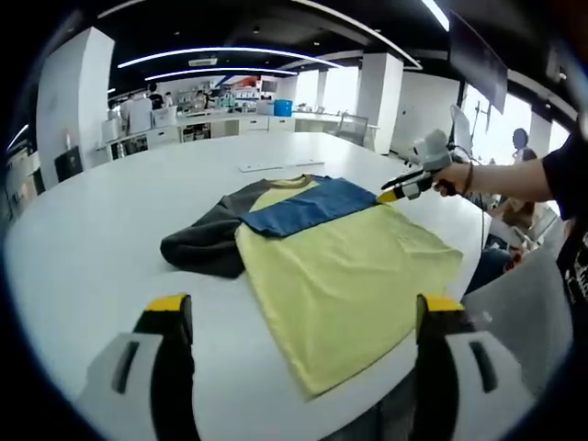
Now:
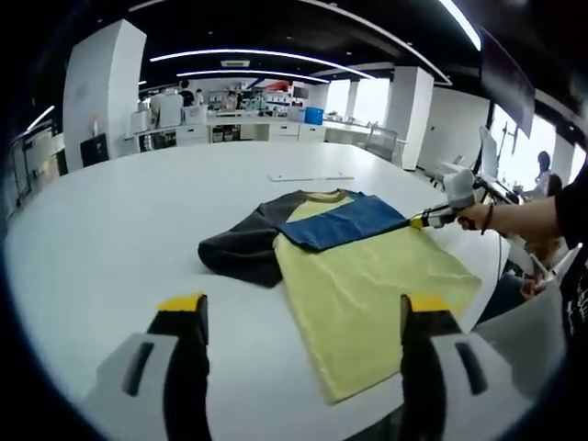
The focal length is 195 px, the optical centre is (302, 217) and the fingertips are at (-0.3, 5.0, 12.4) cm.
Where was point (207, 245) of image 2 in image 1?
[169, 242]
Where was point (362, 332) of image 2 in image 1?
[335, 318]
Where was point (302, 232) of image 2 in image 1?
[265, 220]
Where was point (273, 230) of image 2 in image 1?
[235, 220]
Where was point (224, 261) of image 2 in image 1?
[187, 256]
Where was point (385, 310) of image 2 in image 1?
[358, 294]
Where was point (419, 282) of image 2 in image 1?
[394, 261]
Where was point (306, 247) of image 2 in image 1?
[268, 234]
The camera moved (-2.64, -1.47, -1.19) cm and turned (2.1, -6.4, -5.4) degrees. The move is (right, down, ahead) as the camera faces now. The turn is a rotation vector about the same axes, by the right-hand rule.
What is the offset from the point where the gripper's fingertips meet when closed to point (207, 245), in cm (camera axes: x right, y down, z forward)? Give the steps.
Same point in image 1: (169, 242)
Lens distortion: too large to triangulate
Estimated depth ≈ 26.1 cm
Right of the camera ≈ -14.0 cm
Down from the camera ≈ 4.1 cm
From the fingertips = (right, down, depth) − fingertips = (-14.0, 4.1, 26.1) − (-0.3, 5.0, 12.4) = (-13.7, -0.9, 13.7) cm
Is that point where the fingertips would close? no
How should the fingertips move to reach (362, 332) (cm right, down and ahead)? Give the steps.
Same point in image 1: (335, 318)
Lens distortion: too large to triangulate
Estimated depth ≈ 20.3 cm
Right of the camera ≈ 7.4 cm
Down from the camera ≈ 14.2 cm
From the fingertips = (right, down, depth) − fingertips = (7.4, 14.2, 20.3) − (-0.3, 5.0, 12.4) = (7.7, 9.2, 7.9) cm
Is that point where the fingertips would close? no
